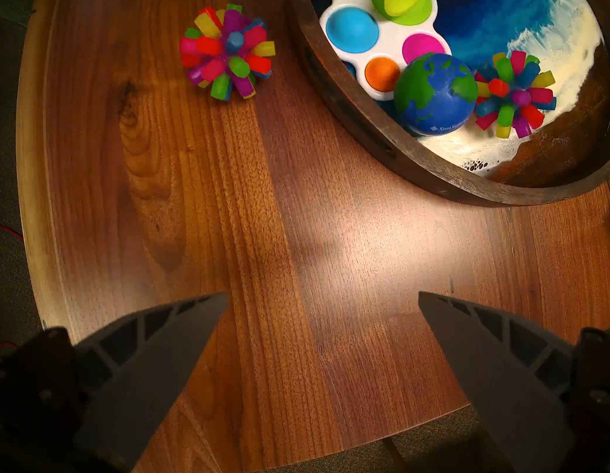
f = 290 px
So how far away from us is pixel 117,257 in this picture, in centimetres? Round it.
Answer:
About 25 centimetres
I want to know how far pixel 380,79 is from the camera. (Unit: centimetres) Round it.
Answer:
About 23 centimetres
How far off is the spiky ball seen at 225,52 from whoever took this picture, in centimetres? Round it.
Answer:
About 19 centimetres
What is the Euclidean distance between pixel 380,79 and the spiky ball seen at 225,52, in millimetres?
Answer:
About 130 millimetres
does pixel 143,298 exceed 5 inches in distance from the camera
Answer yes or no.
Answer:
Yes
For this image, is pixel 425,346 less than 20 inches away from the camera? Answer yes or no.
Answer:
Yes
